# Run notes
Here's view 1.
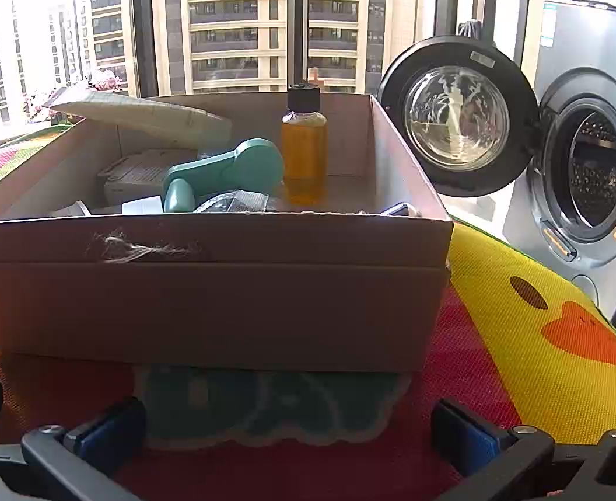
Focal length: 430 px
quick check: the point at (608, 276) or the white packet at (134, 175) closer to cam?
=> The white packet at (134, 175).
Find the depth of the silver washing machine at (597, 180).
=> 944 millimeters.
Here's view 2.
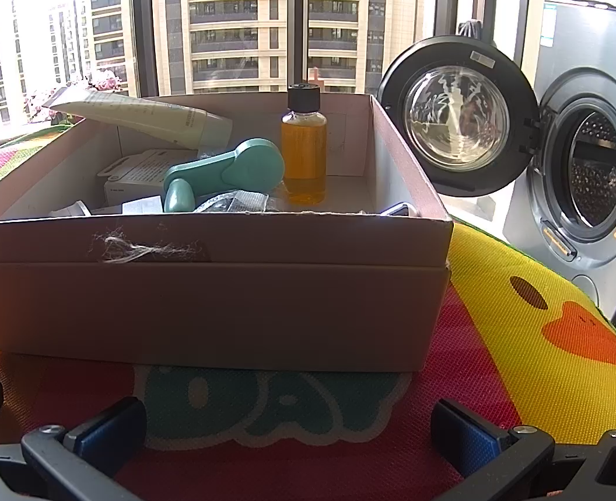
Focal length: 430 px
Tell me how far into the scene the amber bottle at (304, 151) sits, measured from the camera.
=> 270 millimeters.
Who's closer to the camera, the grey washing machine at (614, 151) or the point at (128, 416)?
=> The point at (128, 416).
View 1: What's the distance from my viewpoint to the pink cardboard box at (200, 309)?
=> 148 millimeters.
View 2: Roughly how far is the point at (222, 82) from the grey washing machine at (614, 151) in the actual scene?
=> 1616 millimeters.
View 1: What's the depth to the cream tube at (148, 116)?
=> 283 millimeters.
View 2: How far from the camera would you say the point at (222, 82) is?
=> 1881 millimeters.
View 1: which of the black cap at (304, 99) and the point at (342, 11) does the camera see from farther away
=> The point at (342, 11).
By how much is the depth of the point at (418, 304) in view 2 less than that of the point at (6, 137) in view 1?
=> 1647 millimeters.
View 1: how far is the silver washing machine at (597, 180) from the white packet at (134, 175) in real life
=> 1109 millimeters.
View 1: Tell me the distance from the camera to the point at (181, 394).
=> 156 millimeters.
